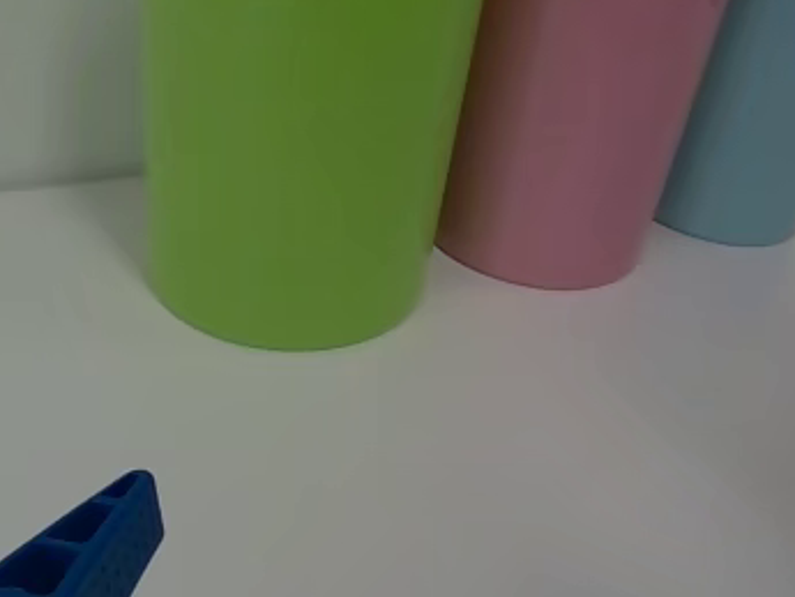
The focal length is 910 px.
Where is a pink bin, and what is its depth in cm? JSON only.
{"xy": [586, 65], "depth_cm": 45.0}
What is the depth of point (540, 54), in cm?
44.9
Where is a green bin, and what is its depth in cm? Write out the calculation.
Pixel: (300, 65)
Opposite edges: (144, 54), (455, 121)
Span in the image = √((455 - 144)² + (121 - 54)²) = 318 px
Actual span ≈ 13.6 cm
Distance = focal length · actual span / span in the image = 910 · 13.6 / 318 = 38.9 cm
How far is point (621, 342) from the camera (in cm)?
49.7
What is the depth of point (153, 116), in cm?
38.5
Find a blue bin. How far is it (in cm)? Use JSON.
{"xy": [791, 56], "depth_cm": 55.7}
